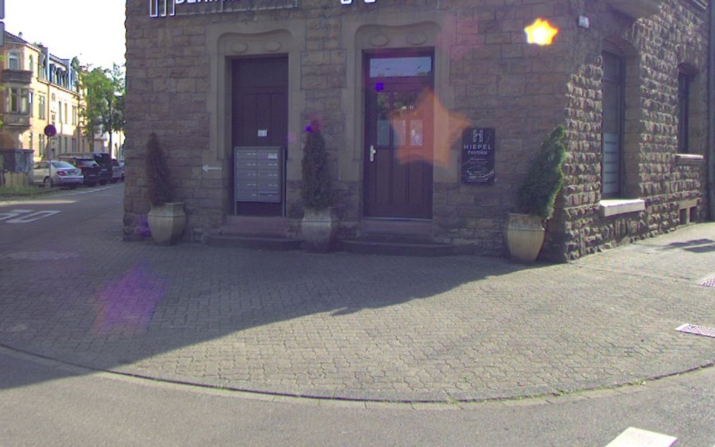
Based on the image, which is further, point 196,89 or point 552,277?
point 196,89

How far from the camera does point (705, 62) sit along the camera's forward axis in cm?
1761

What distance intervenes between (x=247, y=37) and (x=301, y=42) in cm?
96

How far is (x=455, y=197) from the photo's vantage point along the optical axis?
35.0 ft

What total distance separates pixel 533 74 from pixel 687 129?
30.0 feet

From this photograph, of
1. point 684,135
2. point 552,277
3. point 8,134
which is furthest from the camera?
point 8,134

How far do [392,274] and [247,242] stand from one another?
118 inches

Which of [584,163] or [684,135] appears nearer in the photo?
[584,163]

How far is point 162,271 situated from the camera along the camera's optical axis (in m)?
8.58

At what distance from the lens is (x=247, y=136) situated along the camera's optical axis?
11.6 m

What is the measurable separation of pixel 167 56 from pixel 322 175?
3384 millimetres

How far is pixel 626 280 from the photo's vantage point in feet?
30.3

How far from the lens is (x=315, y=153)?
33.8 ft

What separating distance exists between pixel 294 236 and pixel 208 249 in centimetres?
144

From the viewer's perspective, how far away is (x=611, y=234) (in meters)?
12.0

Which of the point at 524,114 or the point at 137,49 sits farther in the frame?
the point at 137,49

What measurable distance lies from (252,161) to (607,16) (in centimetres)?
604

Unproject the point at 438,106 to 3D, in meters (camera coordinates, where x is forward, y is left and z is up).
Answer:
(10.67, -1.19, 1.70)

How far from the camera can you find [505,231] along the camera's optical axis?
10591mm

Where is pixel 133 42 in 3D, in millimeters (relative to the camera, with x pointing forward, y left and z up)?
(11189, 3809, 2968)

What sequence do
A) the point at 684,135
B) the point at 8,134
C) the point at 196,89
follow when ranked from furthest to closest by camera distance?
the point at 8,134
the point at 684,135
the point at 196,89

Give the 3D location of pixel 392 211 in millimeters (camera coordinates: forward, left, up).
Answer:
(11419, -531, 186)

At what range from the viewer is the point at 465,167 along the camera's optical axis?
34.7ft
